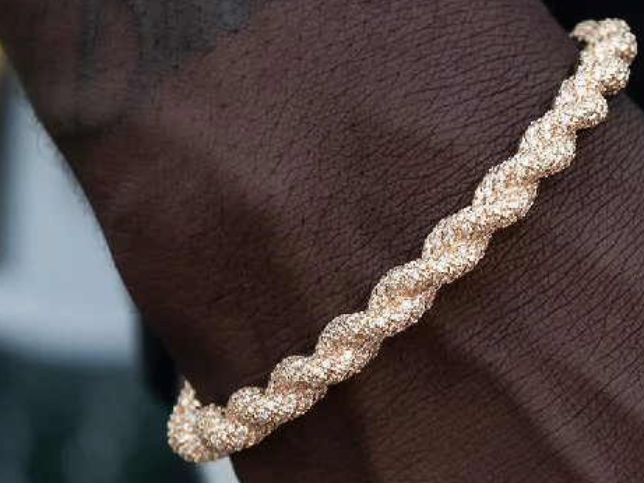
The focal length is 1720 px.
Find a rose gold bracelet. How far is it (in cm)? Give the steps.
Position in the image: (425, 271)
Opposite edges: (190, 459), (634, 53)
Span in pixels = sqrt((634 - 190)^2 + (459 - 53)^2) = 602 px
Actual span ≈ 7.0 cm
Depth = focal length * actual span / span in pixels = 1720 * 7.0 / 602 = 20.0 cm
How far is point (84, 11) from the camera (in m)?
0.208
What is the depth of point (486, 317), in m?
0.202
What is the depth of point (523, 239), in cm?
20.2
